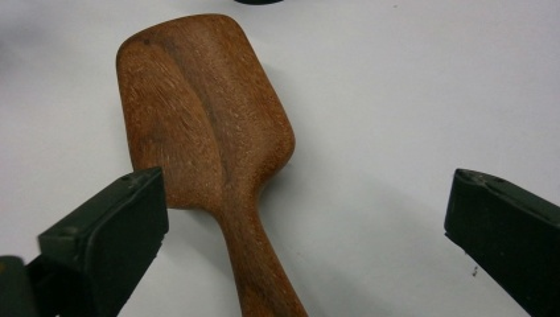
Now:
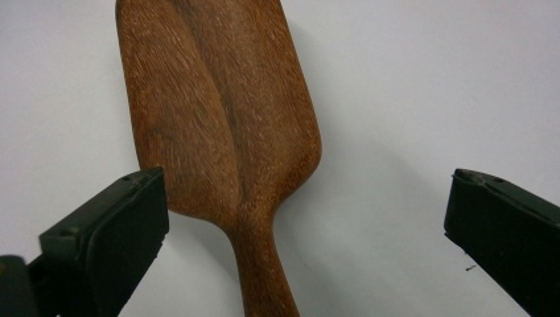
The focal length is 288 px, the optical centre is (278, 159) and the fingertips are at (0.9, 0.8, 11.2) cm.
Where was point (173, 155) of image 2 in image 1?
[163, 153]
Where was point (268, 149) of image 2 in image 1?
[246, 138]
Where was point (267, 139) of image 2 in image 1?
[244, 130]
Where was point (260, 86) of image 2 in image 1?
[235, 92]
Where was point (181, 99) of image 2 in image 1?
[169, 110]
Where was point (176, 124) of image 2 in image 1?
[165, 129]
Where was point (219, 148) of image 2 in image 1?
[203, 141]
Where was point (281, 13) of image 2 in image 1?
[249, 45]
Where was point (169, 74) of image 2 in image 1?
[159, 94]
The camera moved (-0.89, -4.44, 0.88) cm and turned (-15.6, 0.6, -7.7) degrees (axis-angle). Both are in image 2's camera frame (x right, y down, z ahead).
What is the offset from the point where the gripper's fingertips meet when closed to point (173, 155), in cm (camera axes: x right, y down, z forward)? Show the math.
In image 1: (163, 153)
Lens distortion: small
Without the rotation = (163, 153) rotated by (15.6, -0.6, 7.7) degrees = (161, 55)
Disparity in y = 55 - 155 = -100 px
Pixels from centre = 55 - 159 = -104 px
Depth = (focal length · move down - pixels from centre · move ahead) / disparity = (288 · (-4.44) - (-104) · 0.88) / (-100) = (-1278.72 - (-91.52)) / (-100) = -1187.2 / (-100) = 11.9 cm
Right of the camera = (x - centre x) · depth / focal length = (173 - 278) · 11.9 / 288 = -4.3 cm
Down from the camera = (y - centre y) · depth / focal length = (155 - 159) · 11.9 / 288 = -0.2 cm
From the fingertips = (right, down, depth) - fingertips = (-4.3, -0.2, 11.9) - (0.9, 0.8, 11.2) = (-5.2, -1.0, 0.7) cm
Would the fingertips close on that exact spot? no
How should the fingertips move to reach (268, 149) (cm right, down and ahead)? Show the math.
In image 1: (246, 138)
Lens distortion: small
Without the rotation = (246, 138) rotated by (15.6, -0.6, 7.7) degrees = (250, 51)
Disparity in y = 51 - 149 = -98 px
Pixels from centre = 51 - 159 = -108 px
Depth = (focal length · move down - pixels from centre · move ahead) / disparity = (288 · (-4.44) - (-108) · 0.88) / (-98) = (-1278.72 - (-95.04)) / (-98) = -1183.68 / (-98) = 12.1 cm
Right of the camera = (x - centre x) · depth / focal length = (268 - 278) · 12.1 / 288 = -0.4 cm
Down from the camera = (y - centre y) · depth / focal length = (149 - 159) · 12.1 / 288 = -0.4 cm
From the fingertips = (right, down, depth) - fingertips = (-0.4, -0.4, 12.1) - (0.9, 0.8, 11.2) = (-1.3, -1.2, 0.9) cm
Would the fingertips close on that exact spot? maybe
